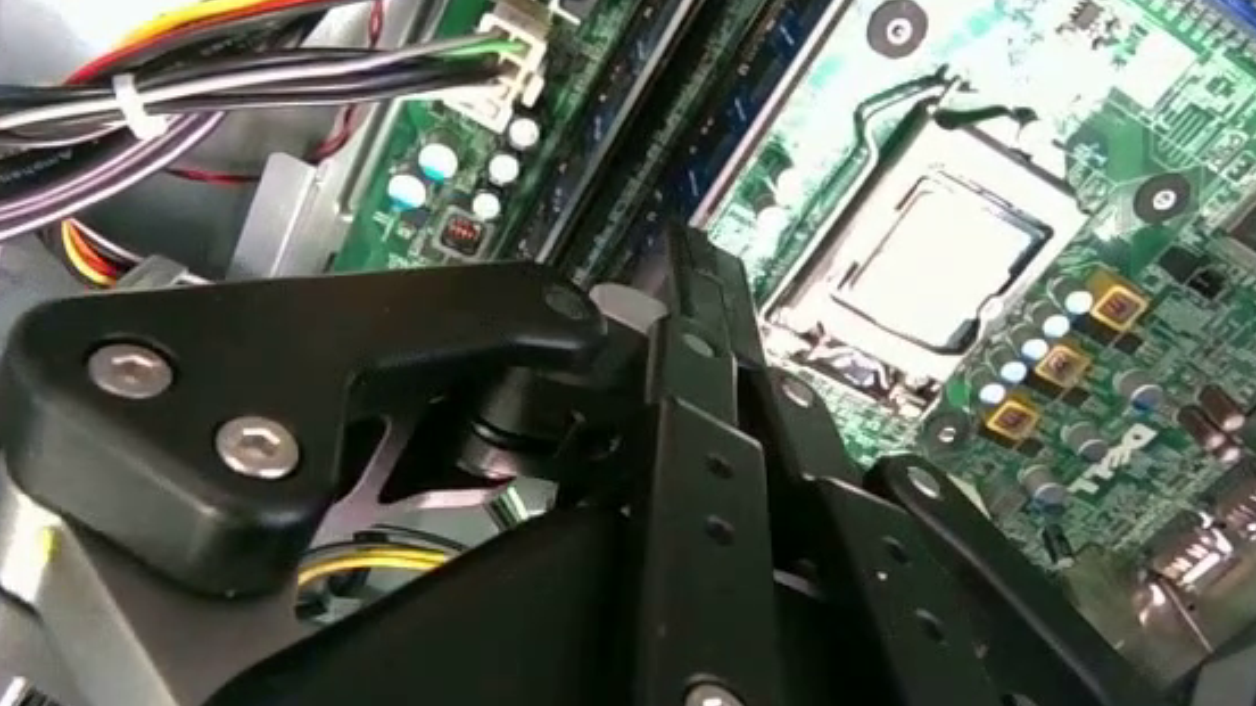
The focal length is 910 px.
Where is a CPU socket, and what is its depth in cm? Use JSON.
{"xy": [956, 224], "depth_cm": 19.5}
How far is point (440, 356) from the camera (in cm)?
9.5
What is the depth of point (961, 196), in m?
0.192
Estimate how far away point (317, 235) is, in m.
0.207
